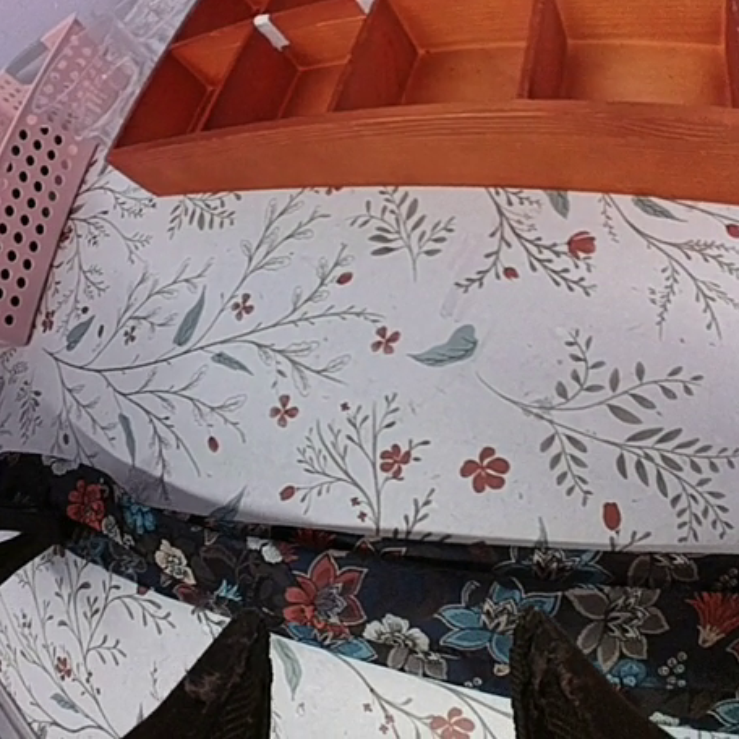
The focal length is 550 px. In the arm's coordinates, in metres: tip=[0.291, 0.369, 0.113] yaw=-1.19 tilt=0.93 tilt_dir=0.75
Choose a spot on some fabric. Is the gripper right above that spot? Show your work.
Fabric: pixel (712, 640)
Where the gripper would land: (498, 599)
Gap right in the picture ≈ 0.067 m
Gap up in the picture ≈ -0.021 m
Picture right, in the arm's axes = (cos(yaw), sin(yaw)) = (cos(-1.19), sin(-1.19)) = (0.372, -0.928)
Picture up, in the arm's axes = (-sin(yaw), cos(yaw)) = (0.928, 0.372)
Move = gap right × picture right + gap up × picture up = 0.067 × (0.372, -0.928) + (-0.021) × (0.928, 0.372) = (0.005, -0.070) m
Goal = tip + move = (0.291, 0.369) + (0.005, -0.070) = (0.296, 0.299) m
Length of the move = √(0.005² + (-0.070)²) = 0.070 m
Lined up (within 0.02 m)? 0.070 ≥ 0.02, so no
